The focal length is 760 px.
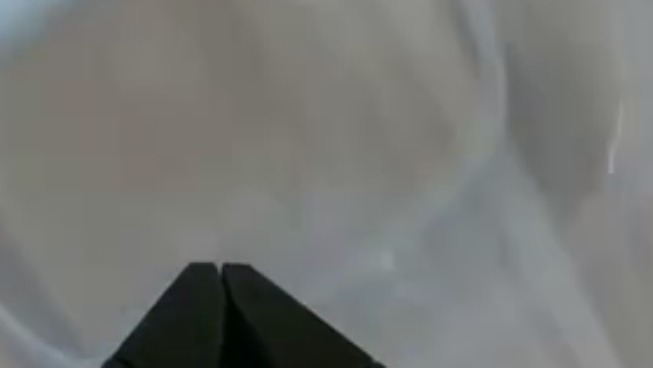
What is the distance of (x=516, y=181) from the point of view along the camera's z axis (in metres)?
0.146

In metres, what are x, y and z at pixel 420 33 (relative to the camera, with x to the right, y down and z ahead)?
(0.015, -0.026, 0.135)

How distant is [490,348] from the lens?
156 millimetres

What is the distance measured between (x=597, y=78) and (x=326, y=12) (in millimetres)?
49

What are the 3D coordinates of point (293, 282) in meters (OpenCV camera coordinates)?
(-0.007, 0.018, 0.145)

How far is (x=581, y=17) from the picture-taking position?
140 mm

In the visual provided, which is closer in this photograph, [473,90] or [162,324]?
[162,324]

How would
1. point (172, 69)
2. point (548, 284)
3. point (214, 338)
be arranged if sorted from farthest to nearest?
point (548, 284)
point (172, 69)
point (214, 338)

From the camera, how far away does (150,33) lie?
0.127 meters

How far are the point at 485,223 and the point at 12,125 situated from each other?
3.45 inches

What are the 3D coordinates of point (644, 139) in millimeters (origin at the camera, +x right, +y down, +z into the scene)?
(55, -8, 148)

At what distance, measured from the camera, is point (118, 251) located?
0.450ft

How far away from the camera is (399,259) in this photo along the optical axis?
0.482 feet

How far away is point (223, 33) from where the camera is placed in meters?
0.129

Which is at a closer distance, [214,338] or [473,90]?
[214,338]

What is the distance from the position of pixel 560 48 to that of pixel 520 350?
0.058 m

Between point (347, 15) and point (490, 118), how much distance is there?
3.2 cm

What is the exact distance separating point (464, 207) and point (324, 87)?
34 mm

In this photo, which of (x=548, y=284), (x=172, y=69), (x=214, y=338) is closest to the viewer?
(x=214, y=338)

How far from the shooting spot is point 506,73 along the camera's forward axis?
0.460ft

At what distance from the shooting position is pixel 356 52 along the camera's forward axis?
0.134 m

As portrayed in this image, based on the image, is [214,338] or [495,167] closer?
[214,338]

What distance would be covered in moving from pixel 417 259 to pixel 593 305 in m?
0.035
